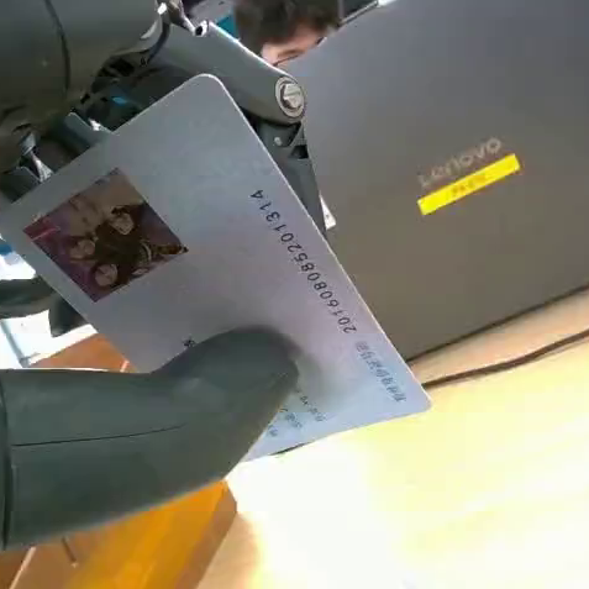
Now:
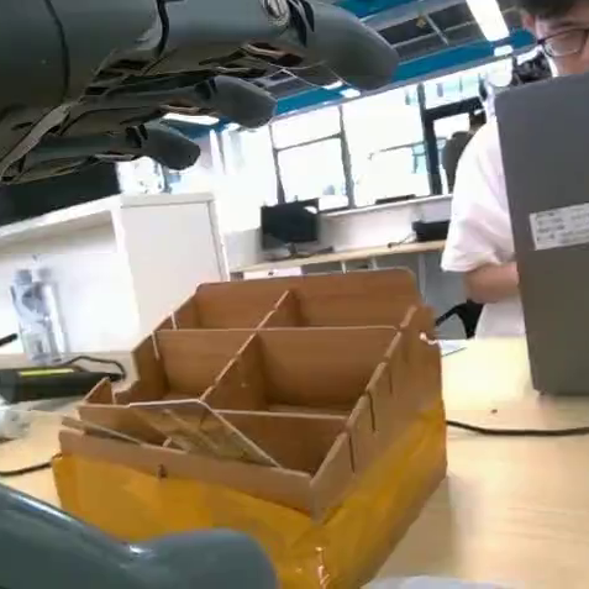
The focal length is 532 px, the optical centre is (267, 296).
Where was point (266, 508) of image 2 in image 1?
out of view
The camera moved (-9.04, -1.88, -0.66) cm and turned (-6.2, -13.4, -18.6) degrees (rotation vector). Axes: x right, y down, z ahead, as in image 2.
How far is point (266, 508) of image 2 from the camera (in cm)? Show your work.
Match in image 1: out of view, so can't triangulate
Depth ≈ 23.8 cm
